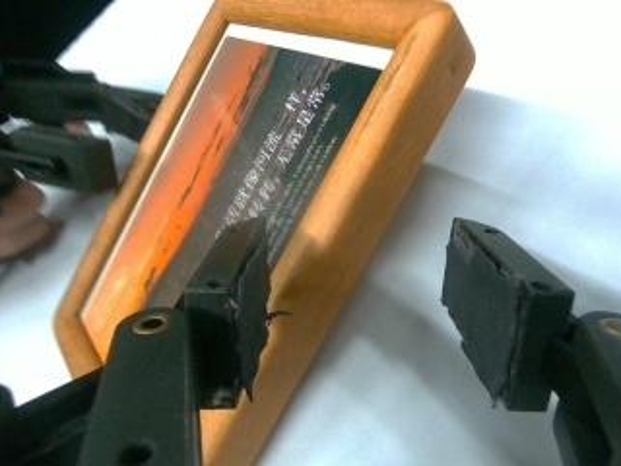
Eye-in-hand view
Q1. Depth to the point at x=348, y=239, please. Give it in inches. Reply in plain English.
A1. In this image, the depth of the point at x=348, y=239 is roughly 4.3 inches.

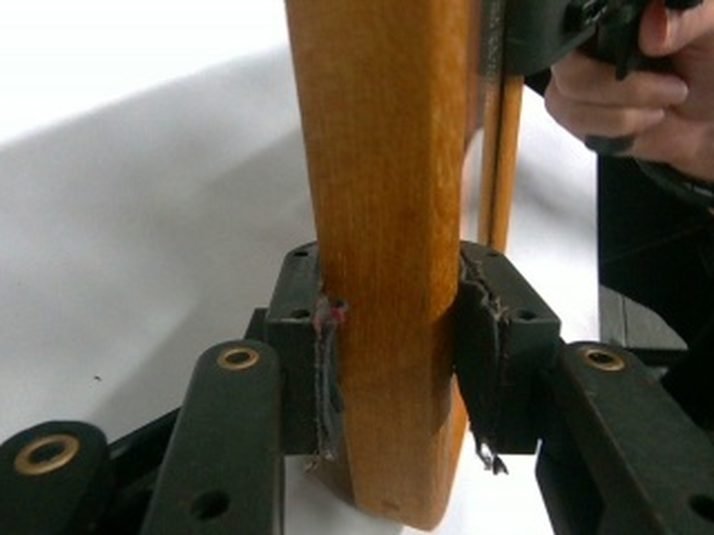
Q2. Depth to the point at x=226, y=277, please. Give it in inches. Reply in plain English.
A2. In this image, the depth of the point at x=226, y=277 is roughly 6.2 inches.

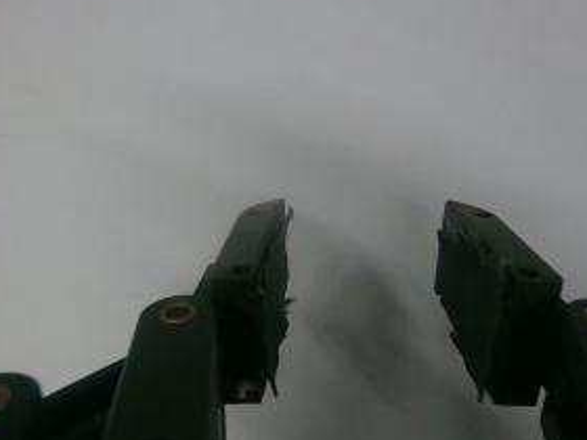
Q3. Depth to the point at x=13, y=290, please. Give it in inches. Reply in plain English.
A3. In this image, the depth of the point at x=13, y=290 is roughly 5.2 inches.

